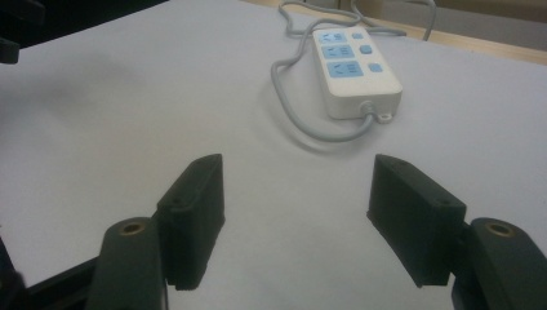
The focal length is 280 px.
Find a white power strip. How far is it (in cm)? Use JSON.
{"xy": [361, 87], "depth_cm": 27.1}
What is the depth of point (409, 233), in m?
0.08
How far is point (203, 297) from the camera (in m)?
0.17
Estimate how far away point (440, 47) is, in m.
0.38
